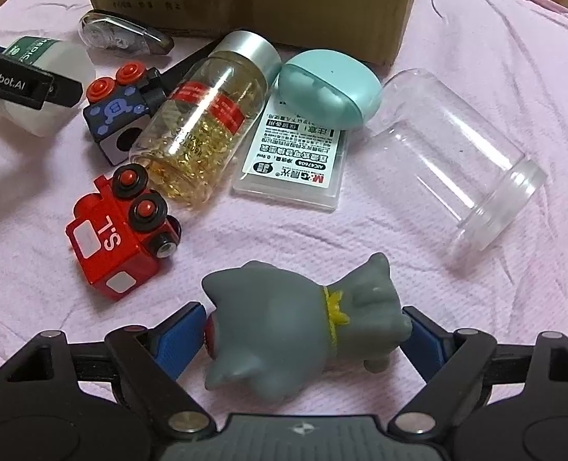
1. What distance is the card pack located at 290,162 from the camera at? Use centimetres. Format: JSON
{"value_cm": 19.3}
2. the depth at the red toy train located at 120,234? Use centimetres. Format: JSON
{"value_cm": 15.7}
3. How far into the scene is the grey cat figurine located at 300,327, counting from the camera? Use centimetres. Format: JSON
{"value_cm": 11.1}
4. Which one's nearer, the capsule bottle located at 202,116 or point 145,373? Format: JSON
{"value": "point 145,373"}
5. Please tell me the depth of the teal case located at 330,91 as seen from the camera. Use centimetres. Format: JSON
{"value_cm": 18.8}
